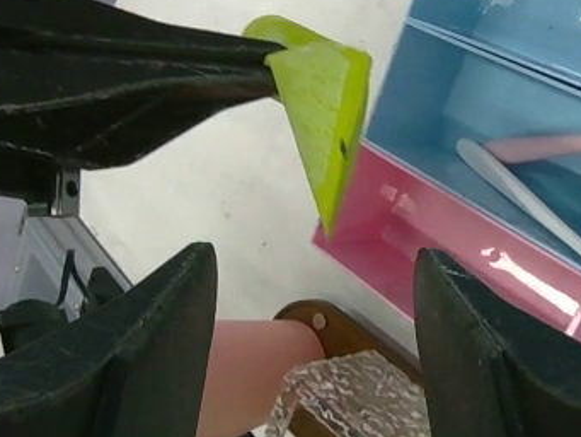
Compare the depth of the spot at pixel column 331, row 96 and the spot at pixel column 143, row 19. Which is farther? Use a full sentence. Out of the spot at pixel column 331, row 96 and the spot at pixel column 143, row 19, the one further from the camera is the spot at pixel column 143, row 19.
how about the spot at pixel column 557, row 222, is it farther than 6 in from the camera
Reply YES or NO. YES
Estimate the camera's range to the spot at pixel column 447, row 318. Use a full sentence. The distance from the camera to the spot at pixel column 447, row 318 is 4.2 in.
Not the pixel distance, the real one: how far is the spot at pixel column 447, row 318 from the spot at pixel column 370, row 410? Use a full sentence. The segment joining the spot at pixel column 447, row 318 and the spot at pixel column 370, row 410 has a length of 11.1 in.
